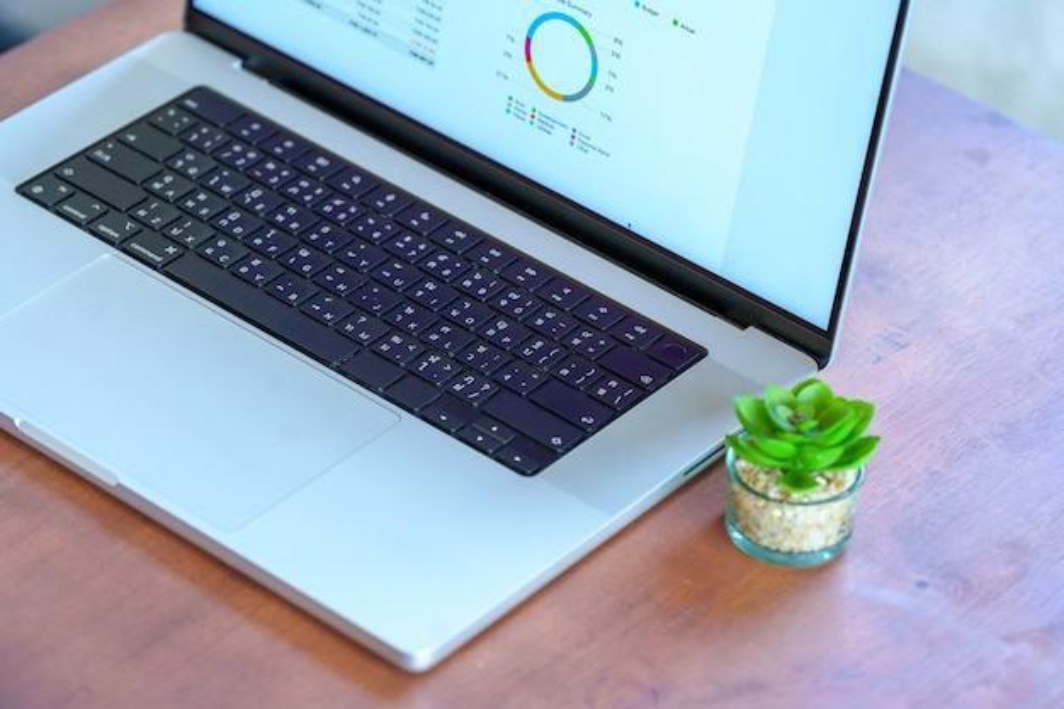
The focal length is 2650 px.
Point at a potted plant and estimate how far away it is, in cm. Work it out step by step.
Location: (796, 473)
Endpoints: (775, 563), (818, 380)
Size in pixels = sqrt((818 - 775)^2 + (563 - 380)^2) = 188 px
True size: about 7.4 cm
Depth = focal length * true size / size in pixels = 2650 * 7.4 / 188 = 104.3 cm
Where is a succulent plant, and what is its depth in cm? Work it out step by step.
Location: (803, 432)
Endpoints: (728, 436), (877, 437)
Size in pixels = sqrt((877 - 728)^2 + (437 - 436)^2) = 149 px
True size: about 5.8 cm
Depth = focal length * true size / size in pixels = 2650 * 5.8 / 149 = 103.2 cm
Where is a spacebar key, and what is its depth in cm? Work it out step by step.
Location: (262, 310)
Endpoints: (174, 262), (349, 356)
Size in pixels = sqrt((349 - 174)^2 + (356 - 262)^2) = 199 px
True size: about 8.5 cm
Depth = focal length * true size / size in pixels = 2650 * 8.5 / 199 = 113.2 cm
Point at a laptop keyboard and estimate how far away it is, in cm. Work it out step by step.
Location: (366, 277)
Endpoints: (85, 150), (641, 400)
Size in pixels = sqrt((641 - 85)^2 + (400 - 150)^2) = 610 px
True size: about 26.6 cm
Depth = focal length * true size / size in pixels = 2650 * 26.6 / 610 = 115.6 cm
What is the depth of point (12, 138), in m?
1.234
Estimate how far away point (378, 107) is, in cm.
123.7
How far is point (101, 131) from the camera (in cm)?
123.9
